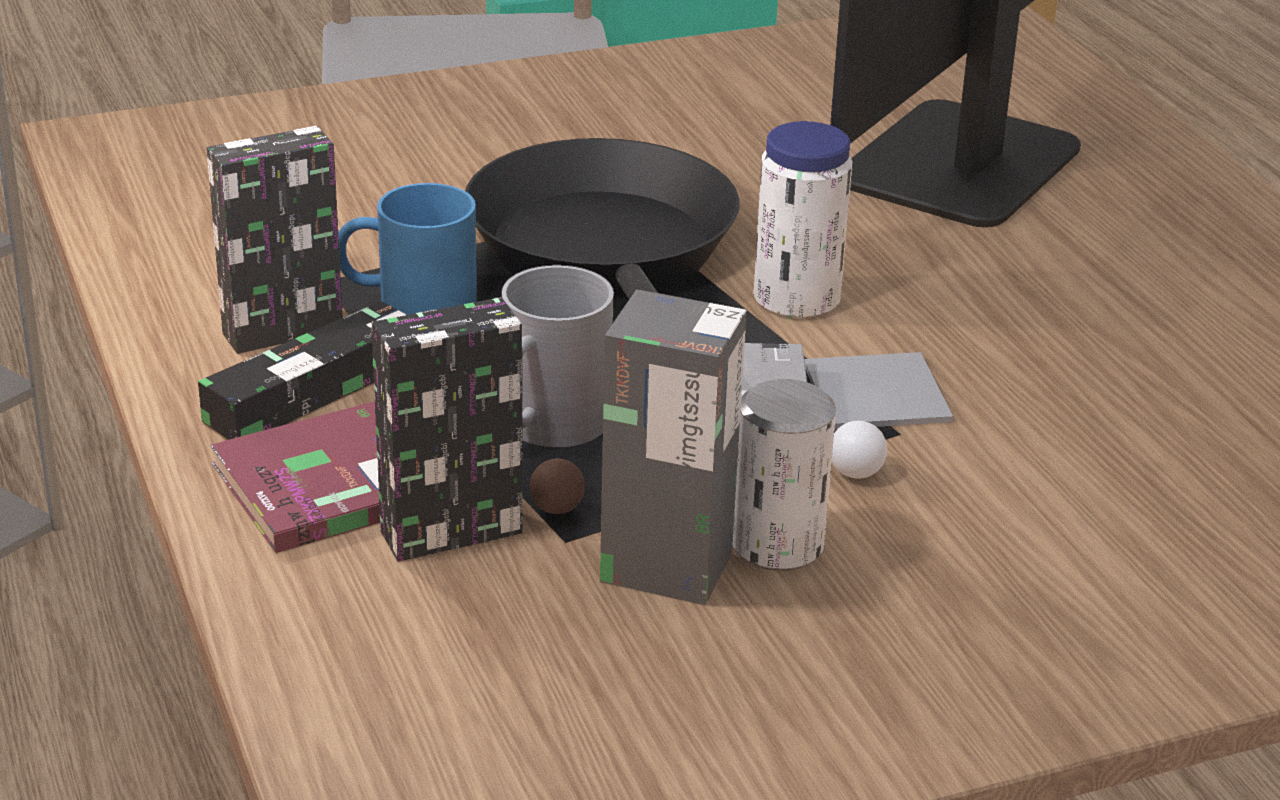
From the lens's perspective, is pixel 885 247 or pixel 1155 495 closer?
pixel 1155 495

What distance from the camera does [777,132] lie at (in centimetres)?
180.9

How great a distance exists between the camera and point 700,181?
6.551 feet

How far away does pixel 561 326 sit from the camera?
1.626 m

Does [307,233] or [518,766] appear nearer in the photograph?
[518,766]

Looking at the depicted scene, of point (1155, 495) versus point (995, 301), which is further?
point (995, 301)

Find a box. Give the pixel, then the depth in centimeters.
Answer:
[670,444], 146.2 centimeters

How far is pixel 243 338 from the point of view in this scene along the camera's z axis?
1780 millimetres

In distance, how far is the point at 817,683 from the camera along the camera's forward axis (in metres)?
1.455

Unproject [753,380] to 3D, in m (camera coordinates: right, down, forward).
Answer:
(0.087, -0.015, 1.715)

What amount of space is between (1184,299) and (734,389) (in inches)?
23.24

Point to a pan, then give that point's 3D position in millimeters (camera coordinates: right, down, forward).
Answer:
(604, 210), at (-32, -171, 2003)

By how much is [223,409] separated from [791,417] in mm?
446

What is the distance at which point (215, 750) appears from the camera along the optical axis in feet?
8.967

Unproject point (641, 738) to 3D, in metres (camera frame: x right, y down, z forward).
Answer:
(0.001, 0.214, 1.404)

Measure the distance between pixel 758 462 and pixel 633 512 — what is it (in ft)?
0.302

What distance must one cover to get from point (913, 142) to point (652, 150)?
0.888 ft

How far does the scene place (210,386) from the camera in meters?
1.670

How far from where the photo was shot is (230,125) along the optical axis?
214.3cm
